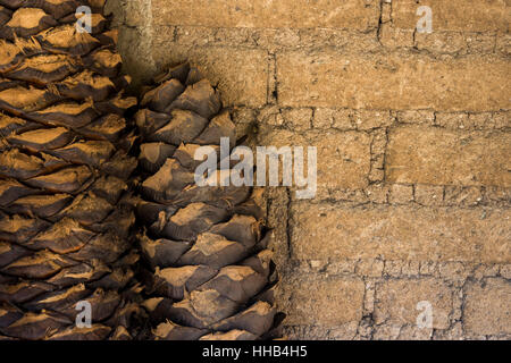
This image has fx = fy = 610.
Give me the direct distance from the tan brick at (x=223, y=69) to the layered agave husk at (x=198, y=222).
30.4 cm.
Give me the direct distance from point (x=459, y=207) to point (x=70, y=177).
69.3 cm.
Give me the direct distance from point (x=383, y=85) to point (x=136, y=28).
46.2 cm.
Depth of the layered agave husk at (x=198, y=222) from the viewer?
97.3 cm.
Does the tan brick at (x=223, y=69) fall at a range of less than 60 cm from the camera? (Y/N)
N.
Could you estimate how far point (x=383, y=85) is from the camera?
111.1 cm.
